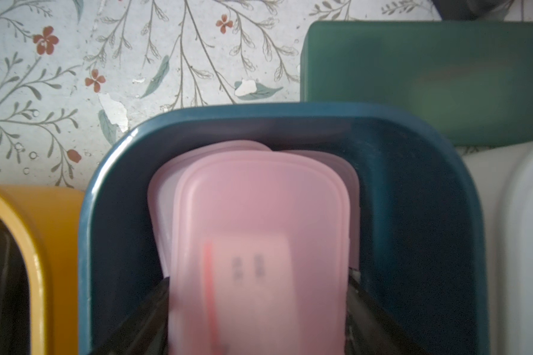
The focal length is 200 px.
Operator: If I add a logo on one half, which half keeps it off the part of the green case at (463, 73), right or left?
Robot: left
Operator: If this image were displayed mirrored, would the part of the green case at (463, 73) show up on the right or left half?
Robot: left
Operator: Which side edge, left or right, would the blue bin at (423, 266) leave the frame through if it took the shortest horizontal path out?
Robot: right
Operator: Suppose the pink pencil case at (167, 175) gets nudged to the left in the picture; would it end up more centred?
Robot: no
